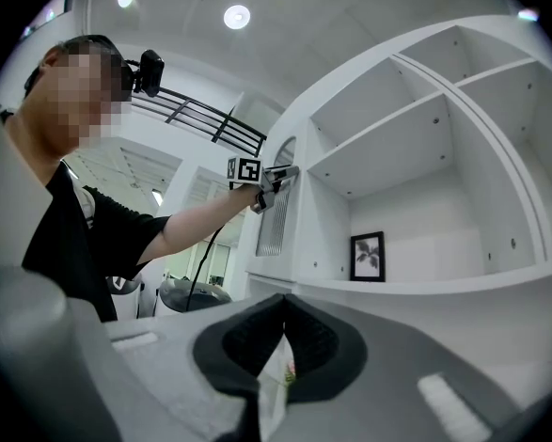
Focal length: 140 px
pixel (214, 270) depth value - 5945 mm
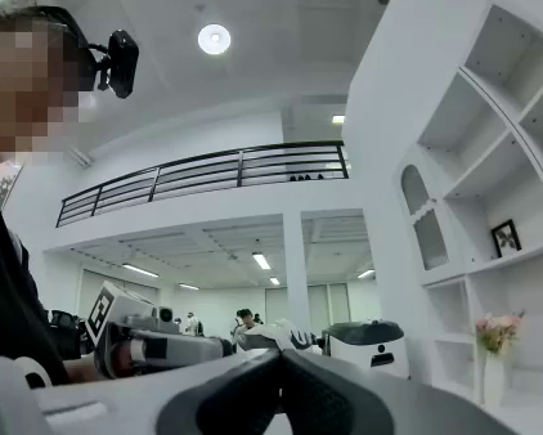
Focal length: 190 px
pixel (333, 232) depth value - 3268 mm
